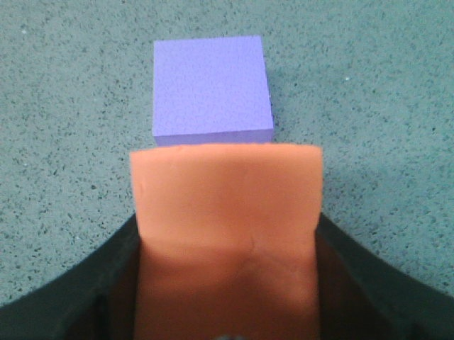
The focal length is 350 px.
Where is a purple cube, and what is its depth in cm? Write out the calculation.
Pixel: (211, 98)
Edges: (154, 92), (267, 88)
Size in the image = √((267 - 154)² + (92 - 88)²) = 113 px
Real size ≈ 5.9 cm
Distance = focal length · real size / size in the image = 350 · 5.9 / 113 = 18.3 cm
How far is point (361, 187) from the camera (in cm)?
21.9
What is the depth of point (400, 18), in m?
0.28
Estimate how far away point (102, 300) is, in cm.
7.3
